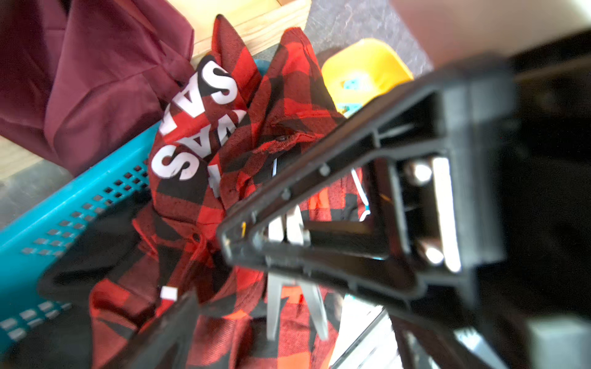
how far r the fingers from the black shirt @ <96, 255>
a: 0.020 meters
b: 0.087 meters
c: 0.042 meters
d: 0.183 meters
d
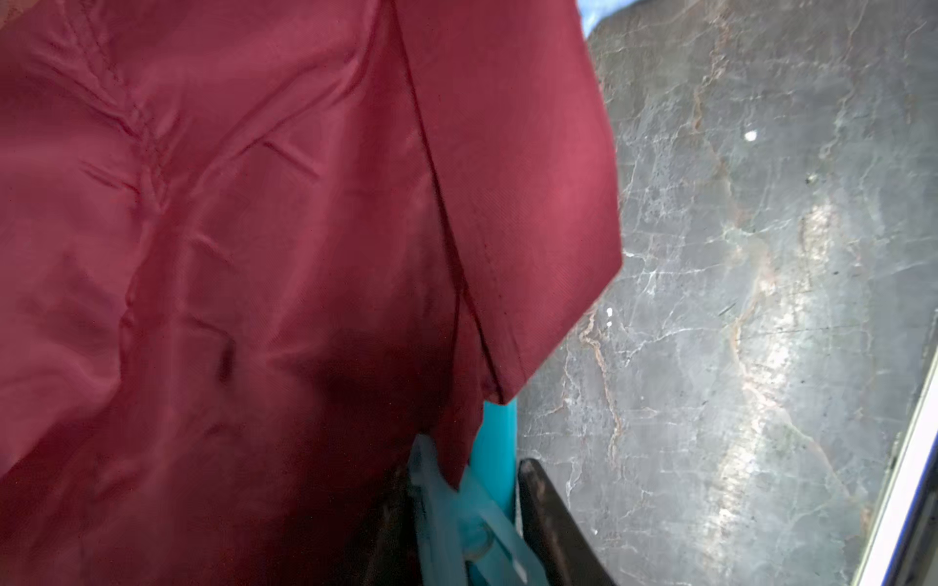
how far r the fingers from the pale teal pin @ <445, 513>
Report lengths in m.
0.024 meters
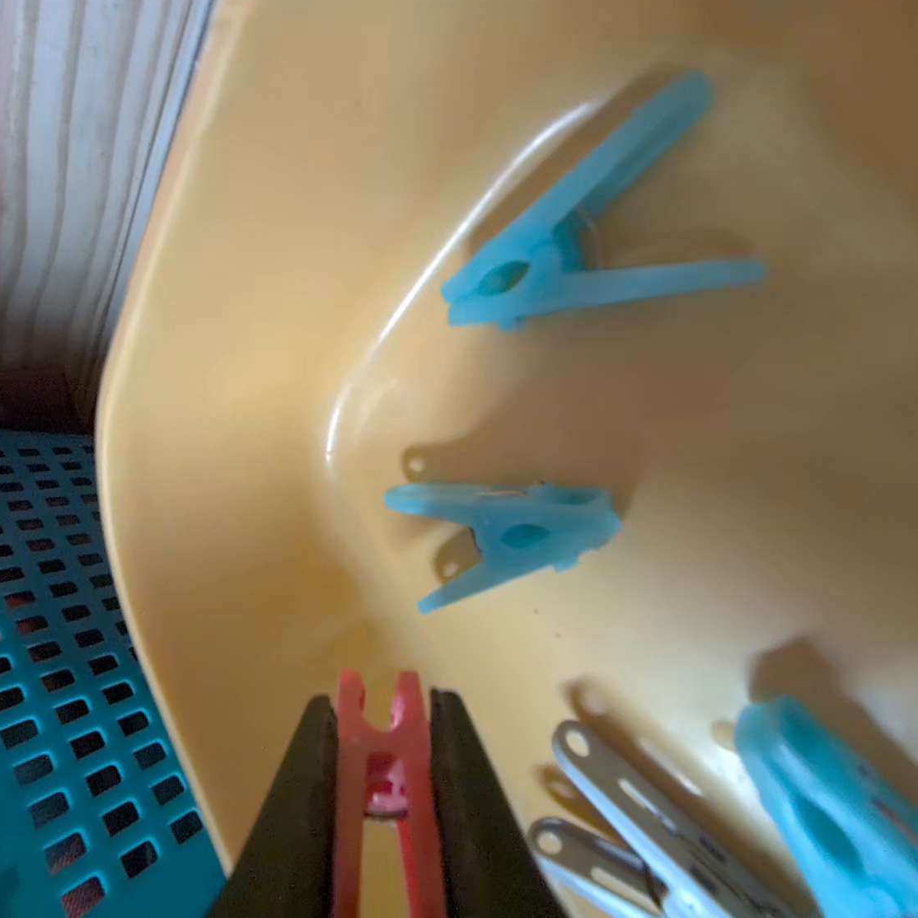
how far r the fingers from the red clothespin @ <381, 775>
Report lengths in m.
0.014 meters
